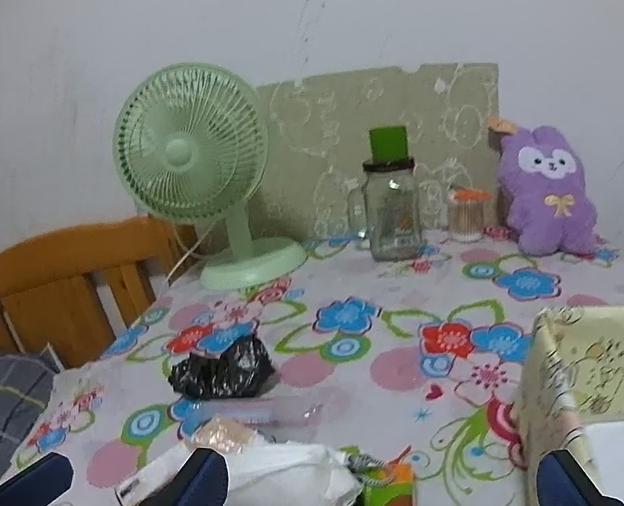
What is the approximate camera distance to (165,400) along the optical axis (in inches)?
14.58

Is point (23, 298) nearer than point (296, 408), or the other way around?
point (296, 408)

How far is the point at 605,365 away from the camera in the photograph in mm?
198

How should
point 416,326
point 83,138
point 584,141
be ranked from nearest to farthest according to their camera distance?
1. point 416,326
2. point 584,141
3. point 83,138

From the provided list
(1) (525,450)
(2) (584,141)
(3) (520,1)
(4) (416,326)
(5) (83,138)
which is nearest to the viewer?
(1) (525,450)

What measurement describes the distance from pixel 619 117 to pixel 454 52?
0.305 m

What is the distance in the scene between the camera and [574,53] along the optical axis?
0.543m

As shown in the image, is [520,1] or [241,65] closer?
[520,1]

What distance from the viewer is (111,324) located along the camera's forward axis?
0.908 m

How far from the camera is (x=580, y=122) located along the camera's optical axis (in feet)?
1.901

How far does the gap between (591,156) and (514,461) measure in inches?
23.40

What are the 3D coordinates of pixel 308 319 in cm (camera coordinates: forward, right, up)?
(46.6, -0.4, -7.4)

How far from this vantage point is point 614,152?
577 millimetres

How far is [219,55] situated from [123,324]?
0.610 metres

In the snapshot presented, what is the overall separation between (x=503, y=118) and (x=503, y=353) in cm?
44.6

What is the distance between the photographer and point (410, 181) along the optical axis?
555mm

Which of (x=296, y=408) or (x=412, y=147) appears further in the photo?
(x=412, y=147)

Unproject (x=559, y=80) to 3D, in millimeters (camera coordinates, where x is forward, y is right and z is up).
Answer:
(566, 386, 311)

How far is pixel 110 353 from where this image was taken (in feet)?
1.617

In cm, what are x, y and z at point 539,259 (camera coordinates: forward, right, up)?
(51.3, 30.8, 0.2)

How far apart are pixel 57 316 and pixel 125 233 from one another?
0.348 m

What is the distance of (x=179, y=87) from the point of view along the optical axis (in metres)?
0.476
